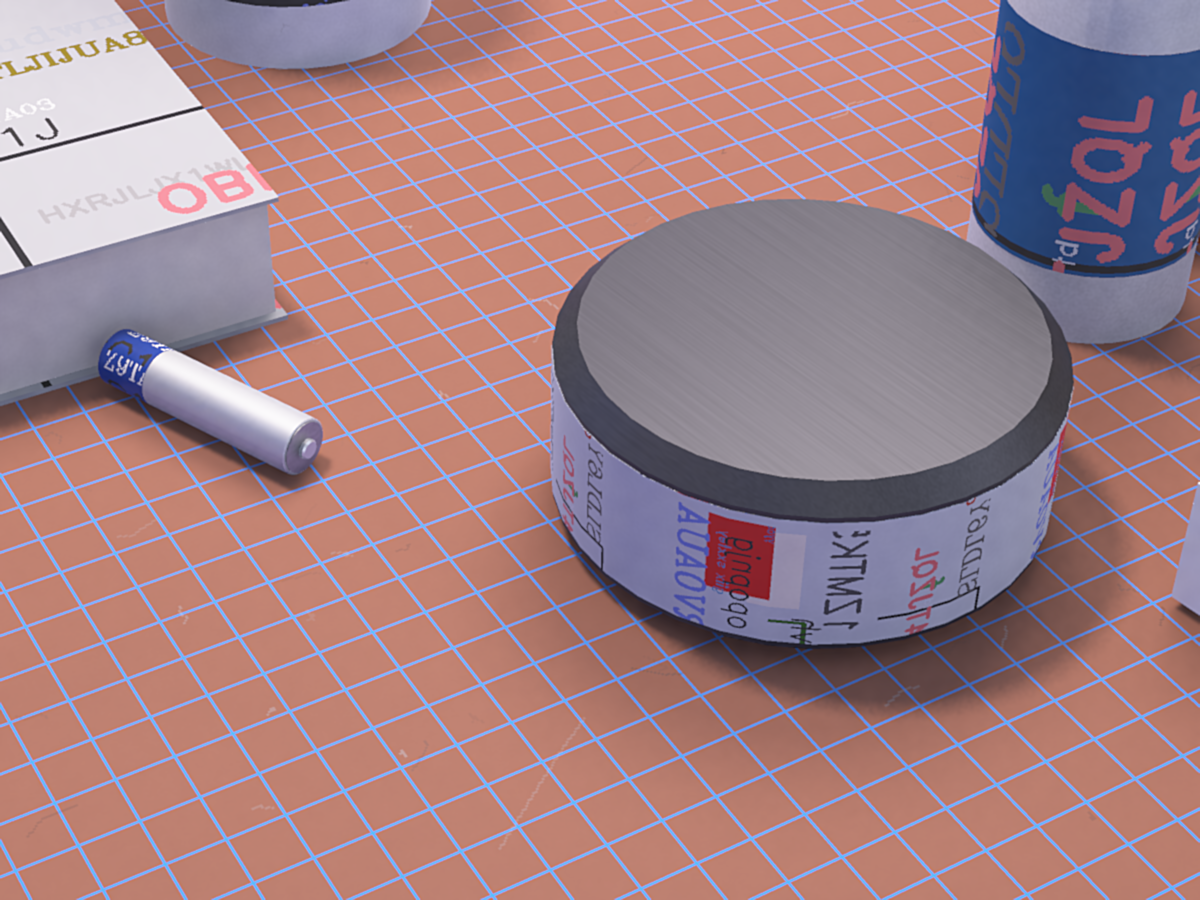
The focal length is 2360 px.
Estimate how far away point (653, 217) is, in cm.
47.0
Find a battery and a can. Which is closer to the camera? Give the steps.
Battery: at (211, 401), depth ≈ 40.7 cm
Can: at (807, 422), depth ≈ 36.4 cm
Depths: 36.4 < 40.7
Answer: can
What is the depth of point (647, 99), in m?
0.506
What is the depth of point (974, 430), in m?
0.363
